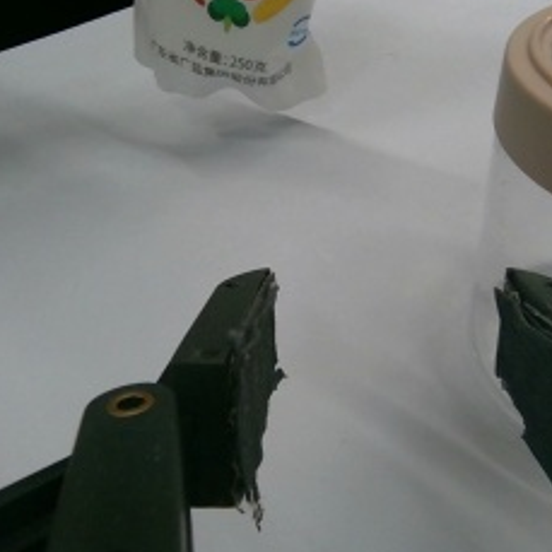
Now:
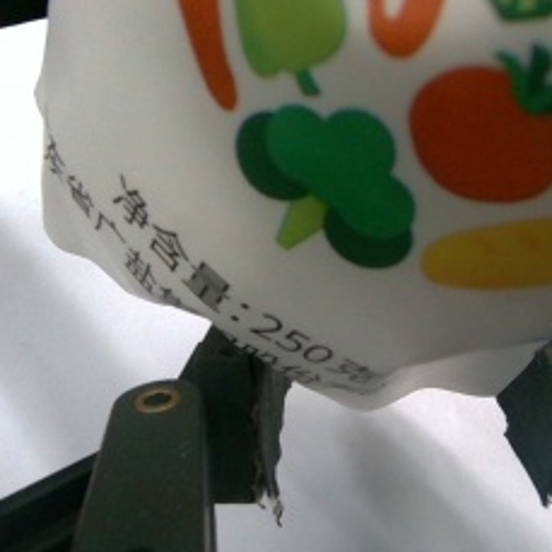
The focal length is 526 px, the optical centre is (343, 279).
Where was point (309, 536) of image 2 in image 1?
[191, 318]
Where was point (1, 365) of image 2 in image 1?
out of view
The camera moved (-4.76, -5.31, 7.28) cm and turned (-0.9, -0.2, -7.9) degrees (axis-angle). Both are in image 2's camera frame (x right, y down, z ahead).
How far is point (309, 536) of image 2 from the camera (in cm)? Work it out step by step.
Same point in image 1: (191, 318)
Lens distortion: small
Corrected for the turn = (191, 318) rotated by (0.9, 0.2, 7.9) degrees = (190, 289)
Shift in y = 289 - 536 = -247 px
Pixels from centre = 289 - 279 = 10 px
Depth = (focal length × move down - pixels from centre × move ahead) / shift = (526 × (-5.31) - 10 × 7.28) / (-247) = (-2793.06 - 72.8) / (-247) = -2865.86 / (-247) = 11.6 cm
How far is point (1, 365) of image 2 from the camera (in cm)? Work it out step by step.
Same point in image 1: out of view, so can't triangulate
Depth ≈ 14.3 cm
